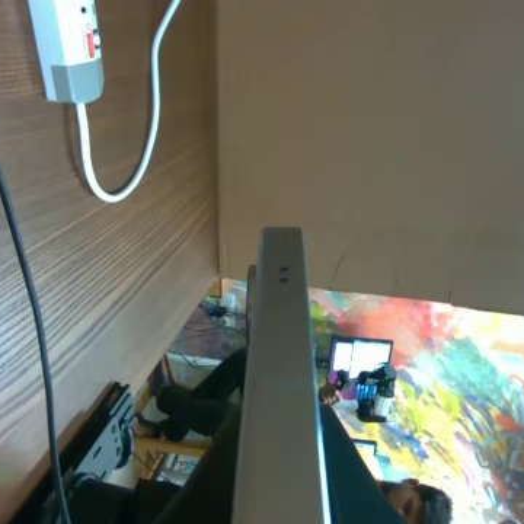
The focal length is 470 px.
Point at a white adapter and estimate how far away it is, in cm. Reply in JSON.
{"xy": [67, 44], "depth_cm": 37.0}
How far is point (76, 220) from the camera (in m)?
0.452
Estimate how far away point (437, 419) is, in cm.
288.0
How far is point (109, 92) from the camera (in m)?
0.478
